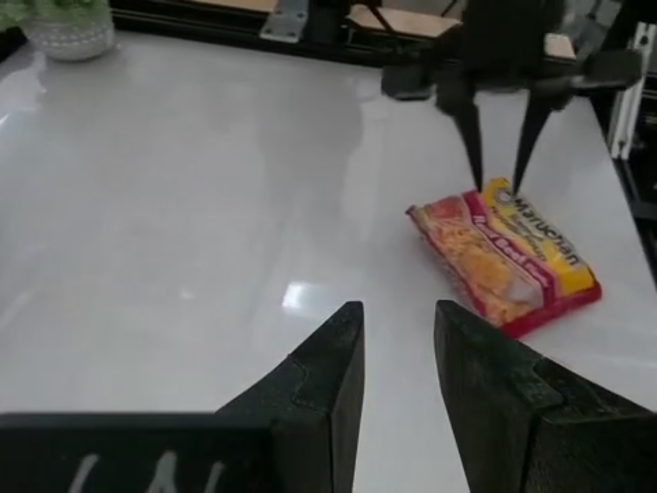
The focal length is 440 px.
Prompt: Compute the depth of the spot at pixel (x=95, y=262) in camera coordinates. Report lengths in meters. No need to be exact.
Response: about 0.37 m

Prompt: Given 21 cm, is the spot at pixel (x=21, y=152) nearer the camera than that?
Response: no

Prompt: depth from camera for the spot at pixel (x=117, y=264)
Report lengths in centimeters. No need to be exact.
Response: about 37 cm

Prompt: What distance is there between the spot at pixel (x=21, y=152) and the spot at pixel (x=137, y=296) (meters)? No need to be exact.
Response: about 0.22 m

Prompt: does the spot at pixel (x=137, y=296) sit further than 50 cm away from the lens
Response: no

